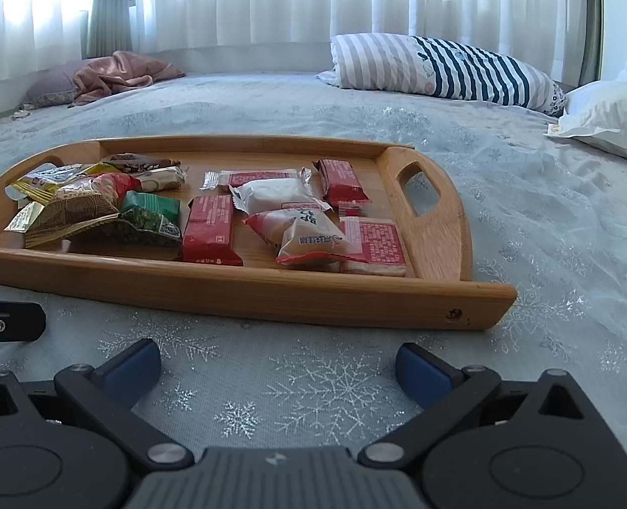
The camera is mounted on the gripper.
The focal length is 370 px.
The camera's distance to the point at column 189, row 21 comes out to 1.44 metres.
The distance of the point at column 291, row 75 from the point at column 176, row 14 is about 0.70 metres.
Between the point at column 179, row 25 and the point at column 441, row 275, the greater distance from the camera belongs to the point at column 179, row 25.
For the point at column 236, row 404 versus the point at column 291, row 75, closer to the camera is the point at column 236, row 404.
The z-distance from the camera to the point at column 176, row 14 is 1.42 metres.
Going straight from the point at column 179, row 25 to the point at column 236, row 404 covers 1.85 metres.
In the real scene, the point at column 554, row 114 and the point at column 189, row 21 are separated by 1.62 metres, point to point.
The camera sees the point at column 554, row 114 at a depth of 1.10 metres.
